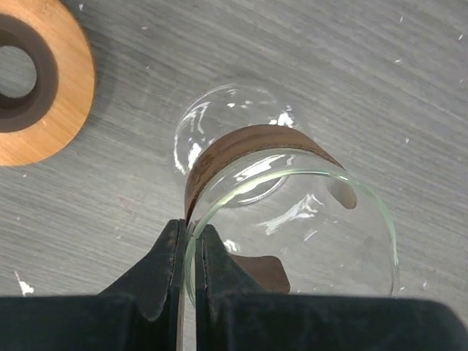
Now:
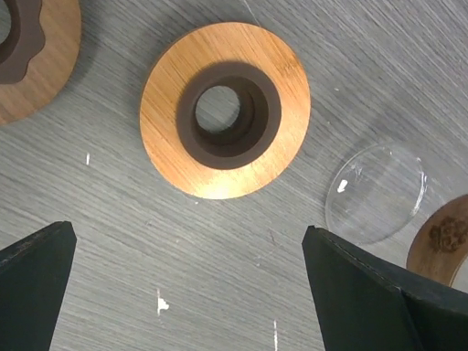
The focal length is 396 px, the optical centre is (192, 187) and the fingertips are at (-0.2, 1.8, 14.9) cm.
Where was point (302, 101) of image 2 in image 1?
[75, 43]
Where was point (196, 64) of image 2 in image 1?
out of view
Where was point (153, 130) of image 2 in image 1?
out of view
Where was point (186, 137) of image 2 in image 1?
out of view
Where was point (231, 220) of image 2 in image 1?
[70, 191]
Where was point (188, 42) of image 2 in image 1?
out of view
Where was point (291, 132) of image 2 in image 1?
[72, 79]
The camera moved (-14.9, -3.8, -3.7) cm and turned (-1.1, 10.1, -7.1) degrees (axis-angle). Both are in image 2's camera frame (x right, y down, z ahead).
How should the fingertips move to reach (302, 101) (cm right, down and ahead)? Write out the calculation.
Match in image 1: (75, 43)
Lens distortion: small
Without the rotation = (75, 43) rotated by (1.1, -10.1, 7.1) degrees = (14, 5)
Shift in x = 14 - 302 = -288 px
Pixels from centre = 14 - 192 = -178 px
Depth = (focal length · move right - pixels from centre · move ahead) / shift = (396 · (-14.9) - (-178) · (-3.7)) / (-288) = (-5900.4 - 658.6) / (-288) = -6559 / (-288) = 22.8 cm
Right of the camera = (x - centre x) · depth / focal length = (302 - 192) · 22.8 / 396 = 6.3 cm
Down from the camera = (y - centre y) · depth / focal length = (101 - 187) · 22.8 / 396 = -5.0 cm
From the fingertips = (right, down, depth) - fingertips = (6.3, -5.0, 22.8) - (-0.2, 1.8, 14.9) = (6.5, -6.8, 7.9) cm
Would the fingertips close on that exact spot? no
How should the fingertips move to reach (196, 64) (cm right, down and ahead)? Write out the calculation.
Match in image 1: out of view, so can't triangulate
Depth by eye ≈ 20.7 cm
Right of the camera = (x - centre x) · depth / focal length = (196 - 192) · 20.7 / 396 = 0.2 cm
Down from the camera = (y - centre y) · depth / focal length = (64 - 187) · 20.7 / 396 = -6.4 cm
From the fingertips = (right, down, depth) - fingertips = (0.2, -6.4, 20.7) - (-0.2, 1.8, 14.9) = (0.4, -8.2, 5.8) cm
Would the fingertips close on that exact spot? no
